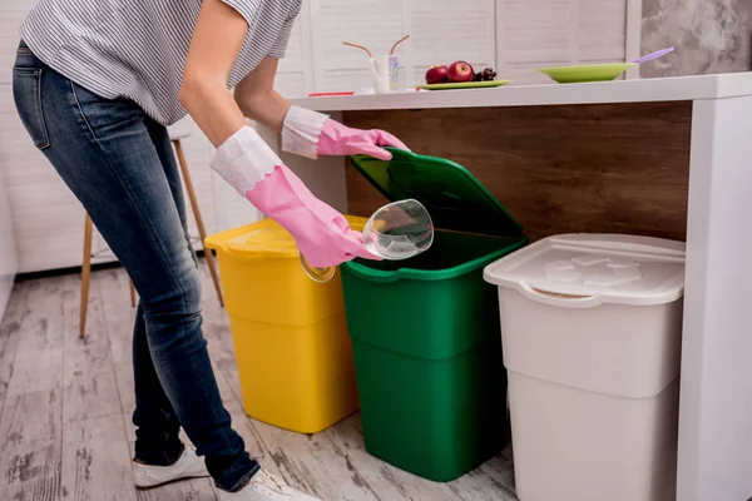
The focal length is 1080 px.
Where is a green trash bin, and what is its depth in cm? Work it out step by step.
Pixel: (431, 325)
Edges: (429, 477), (434, 159)
Size in pixels = √((434 - 429)² + (477 - 159)²) = 318 px
Physical size ≈ 69.0 cm
Distance = focal length × physical size / size in pixels = 1080 × 69.0 / 318 = 234.3 cm
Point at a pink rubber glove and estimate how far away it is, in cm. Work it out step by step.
Pixel: (287, 201)
Edges: (224, 143), (377, 258)
Size in pixels = √((377 - 224)² + (258 - 143)²) = 191 px
Physical size ≈ 32.6 cm
Distance = focal length × physical size / size in pixels = 1080 × 32.6 / 191 = 184.3 cm
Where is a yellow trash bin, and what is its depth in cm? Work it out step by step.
Pixel: (286, 330)
Edges: (248, 224), (321, 430)
Size in pixels = √((321 - 248)² + (430 - 224)²) = 219 px
Physical size ≈ 52.0 cm
Distance = focal length × physical size / size in pixels = 1080 × 52.0 / 219 = 256.4 cm
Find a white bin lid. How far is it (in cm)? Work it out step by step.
Pixel: (594, 271)
Edges: (484, 271), (682, 271)
Size in pixels = 682 - 484 = 198 px
Physical size ≈ 38.9 cm
Distance = focal length × physical size / size in pixels = 1080 × 38.9 / 198 = 212.2 cm
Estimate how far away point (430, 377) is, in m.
2.276
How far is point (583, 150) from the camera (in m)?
2.408
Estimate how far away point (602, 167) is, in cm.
238.0
